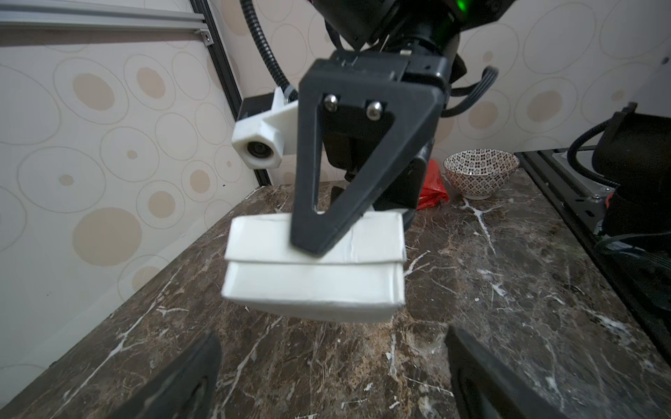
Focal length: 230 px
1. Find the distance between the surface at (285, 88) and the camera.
About 7.3 in
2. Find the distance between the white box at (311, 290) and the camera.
About 3.7 in
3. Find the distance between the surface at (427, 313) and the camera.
About 11.1 in
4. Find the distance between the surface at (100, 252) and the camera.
About 17.2 in
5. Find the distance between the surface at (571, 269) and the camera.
About 11.2 in
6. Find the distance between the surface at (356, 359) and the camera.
About 10.1 in
